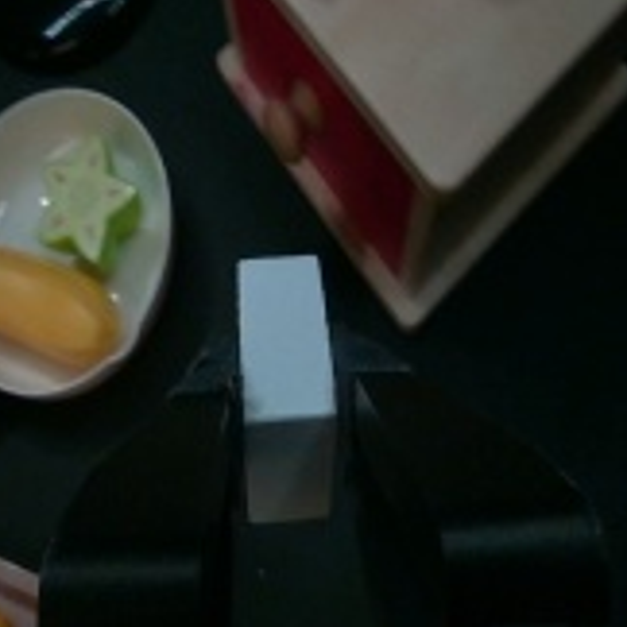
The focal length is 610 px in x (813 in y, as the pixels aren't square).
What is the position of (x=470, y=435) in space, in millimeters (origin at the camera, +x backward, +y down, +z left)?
(-94, 14, -23)

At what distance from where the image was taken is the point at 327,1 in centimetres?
20.4

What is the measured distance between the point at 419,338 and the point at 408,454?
0.204 m

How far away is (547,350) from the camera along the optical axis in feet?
0.939

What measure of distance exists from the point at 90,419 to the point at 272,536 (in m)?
0.098

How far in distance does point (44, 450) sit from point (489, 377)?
0.212 m

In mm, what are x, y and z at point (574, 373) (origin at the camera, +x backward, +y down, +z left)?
(-283, 20, -116)

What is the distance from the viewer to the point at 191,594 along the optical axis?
0.071m

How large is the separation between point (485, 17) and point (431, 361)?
12.5cm

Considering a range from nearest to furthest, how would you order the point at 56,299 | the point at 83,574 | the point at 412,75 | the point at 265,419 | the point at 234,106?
the point at 83,574 < the point at 265,419 < the point at 412,75 < the point at 56,299 < the point at 234,106

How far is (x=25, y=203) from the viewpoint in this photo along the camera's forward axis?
0.985 feet

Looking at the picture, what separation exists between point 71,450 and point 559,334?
0.761ft

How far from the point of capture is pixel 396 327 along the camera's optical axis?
0.961 ft

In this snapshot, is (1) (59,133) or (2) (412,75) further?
(1) (59,133)

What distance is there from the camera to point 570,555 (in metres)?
0.076

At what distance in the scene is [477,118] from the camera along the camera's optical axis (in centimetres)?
19.1

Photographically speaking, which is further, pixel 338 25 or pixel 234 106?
pixel 234 106

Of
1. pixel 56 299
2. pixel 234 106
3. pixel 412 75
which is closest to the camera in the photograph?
pixel 412 75

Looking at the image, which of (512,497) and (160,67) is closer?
(512,497)

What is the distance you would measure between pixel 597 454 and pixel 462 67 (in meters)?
0.150

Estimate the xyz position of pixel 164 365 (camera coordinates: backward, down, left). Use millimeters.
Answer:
(-293, 19, 73)

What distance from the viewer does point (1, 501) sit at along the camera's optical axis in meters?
0.281

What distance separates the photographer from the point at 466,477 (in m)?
0.085
